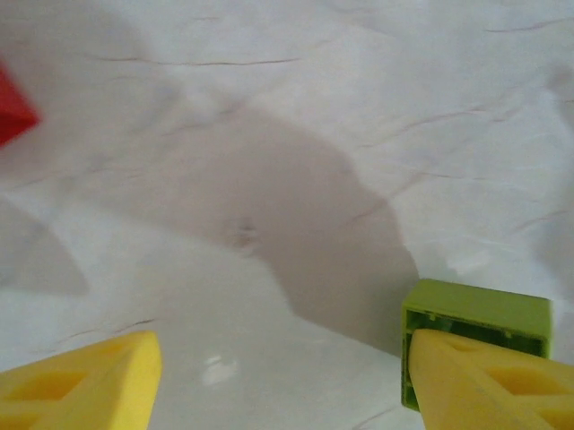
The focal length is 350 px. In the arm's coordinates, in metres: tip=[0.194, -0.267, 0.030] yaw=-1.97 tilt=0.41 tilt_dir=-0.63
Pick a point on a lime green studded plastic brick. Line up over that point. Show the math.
Lime green studded plastic brick: at (475, 322)
Going straight down, the gripper lands at: (279, 328)
Offset right in the image ≈ 0.044 m
Offset up in the image ≈ 0.011 m
Image right, in the arm's axes = (cos(yaw), sin(yaw)) = (cos(-1.97), sin(-1.97)) = (-0.389, -0.921)
Image up, in the arm's axes = (-sin(yaw), cos(yaw)) = (0.921, -0.389)
Move = offset right * image right + offset up * image up = 0.044 * (-0.389, -0.921) + 0.011 * (0.921, -0.389) = (-0.007, -0.045) m
New position = tip + move = (0.194, -0.267) + (-0.007, -0.045) = (0.187, -0.312) m
Distance to move = sqrt((-0.007)^2 + (-0.045)^2) = 0.046 m
Lined up before the move (within 0.02 m)? 0.046 >= 0.02, so no
